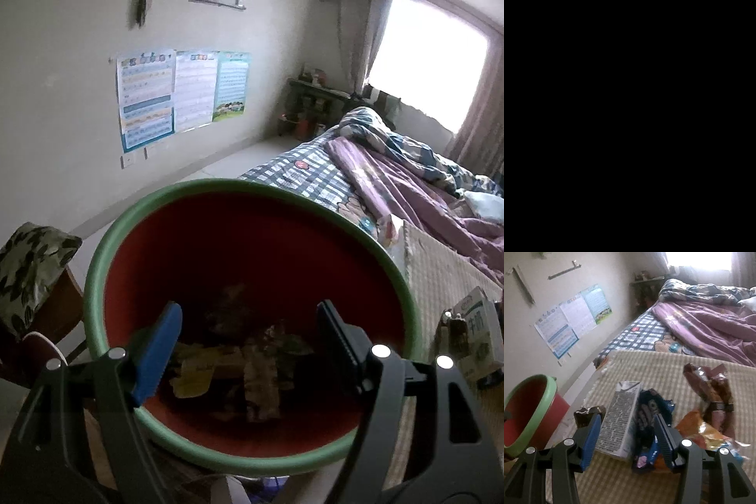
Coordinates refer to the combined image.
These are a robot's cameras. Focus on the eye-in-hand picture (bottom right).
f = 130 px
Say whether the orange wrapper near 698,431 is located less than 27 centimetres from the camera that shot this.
Yes.

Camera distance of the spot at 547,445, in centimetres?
Its depth is about 22.0 centimetres.

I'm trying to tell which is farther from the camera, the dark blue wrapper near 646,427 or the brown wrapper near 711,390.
I think the dark blue wrapper.

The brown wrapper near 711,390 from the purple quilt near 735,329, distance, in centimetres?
90.6 centimetres

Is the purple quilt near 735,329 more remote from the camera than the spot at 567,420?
Yes.

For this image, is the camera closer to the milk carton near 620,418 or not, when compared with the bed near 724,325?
Yes.

